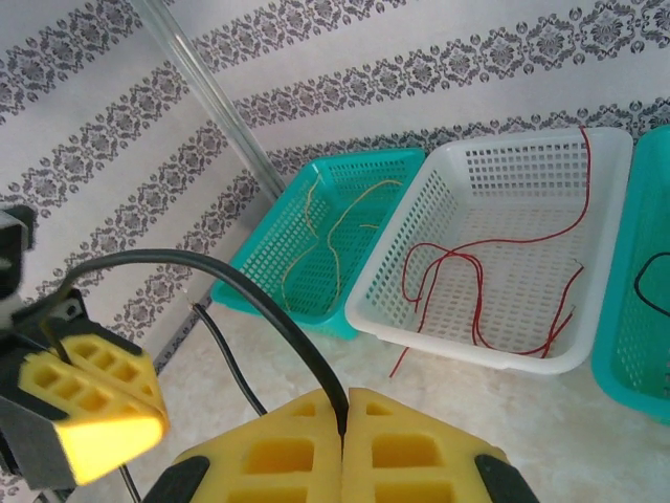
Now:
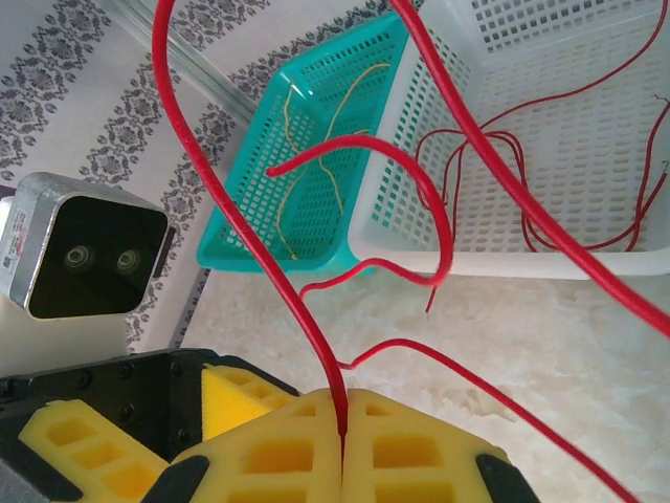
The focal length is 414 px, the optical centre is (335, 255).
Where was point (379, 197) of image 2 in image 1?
[374, 282]
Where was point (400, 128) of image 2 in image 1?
[399, 234]
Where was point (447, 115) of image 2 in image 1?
[434, 233]
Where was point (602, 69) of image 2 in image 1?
[546, 231]
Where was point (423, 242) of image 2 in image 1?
[398, 323]
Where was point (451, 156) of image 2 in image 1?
[431, 264]
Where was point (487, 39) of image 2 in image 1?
[473, 186]
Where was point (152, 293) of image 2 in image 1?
[152, 314]
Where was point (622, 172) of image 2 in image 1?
[545, 306]
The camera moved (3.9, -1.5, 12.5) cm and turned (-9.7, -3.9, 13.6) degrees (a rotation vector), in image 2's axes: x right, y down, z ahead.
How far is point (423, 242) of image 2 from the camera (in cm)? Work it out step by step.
In image 1: (398, 323)
Lens distortion: small
Corrected for the turn = (398, 323) rotated by (9.7, 3.9, -13.6) degrees = (432, 233)
Shift in x = 432 - 423 = 9 px, too small to triangulate
Estimated depth: about 42.7 cm
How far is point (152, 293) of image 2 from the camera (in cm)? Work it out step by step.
In image 1: (152, 314)
Lens distortion: small
Corrected for the turn = (152, 314) rotated by (9.7, 3.9, -13.6) degrees = (197, 280)
Shift in x = 197 - 152 = 45 px
Pixels from centre = 197 - 335 = -138 px
Depth = (focal length * move right - pixels from centre * move ahead) / shift = (414 * 3.9 - (-138) * 12.5) / 45 = (1614.6 - (-1725)) / 45 = 3339.6 / 45 = 74.2 cm
